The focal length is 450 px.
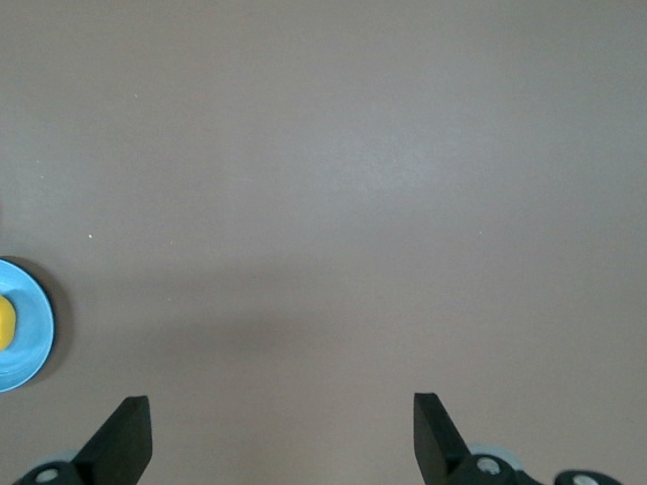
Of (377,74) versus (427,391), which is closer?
(377,74)

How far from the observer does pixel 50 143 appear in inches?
24.22

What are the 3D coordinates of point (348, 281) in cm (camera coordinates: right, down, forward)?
(3.6, 5.6, 63.9)

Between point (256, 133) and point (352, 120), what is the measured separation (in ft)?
0.440

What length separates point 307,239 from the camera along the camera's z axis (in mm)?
632

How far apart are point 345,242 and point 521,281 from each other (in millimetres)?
259

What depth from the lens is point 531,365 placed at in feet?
2.144

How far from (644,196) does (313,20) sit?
52.4 centimetres

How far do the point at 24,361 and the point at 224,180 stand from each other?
1.271 ft

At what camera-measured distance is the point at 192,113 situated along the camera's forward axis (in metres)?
0.614

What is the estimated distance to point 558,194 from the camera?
2.074 ft

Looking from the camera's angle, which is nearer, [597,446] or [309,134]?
[309,134]

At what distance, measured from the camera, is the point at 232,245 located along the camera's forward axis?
632 mm

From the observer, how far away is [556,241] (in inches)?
25.12

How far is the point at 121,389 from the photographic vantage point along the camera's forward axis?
648 millimetres

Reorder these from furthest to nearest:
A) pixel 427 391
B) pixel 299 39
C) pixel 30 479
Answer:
pixel 427 391
pixel 299 39
pixel 30 479

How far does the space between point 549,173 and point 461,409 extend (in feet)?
1.187

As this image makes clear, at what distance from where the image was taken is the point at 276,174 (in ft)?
2.045

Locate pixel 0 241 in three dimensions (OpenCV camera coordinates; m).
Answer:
(-0.466, -0.002, 0.626)

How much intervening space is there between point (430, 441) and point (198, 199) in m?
0.551

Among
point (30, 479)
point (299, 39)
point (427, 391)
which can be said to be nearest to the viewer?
point (30, 479)

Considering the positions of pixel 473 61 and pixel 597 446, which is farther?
pixel 597 446

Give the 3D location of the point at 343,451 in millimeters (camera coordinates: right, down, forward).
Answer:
(29, 310, 661)
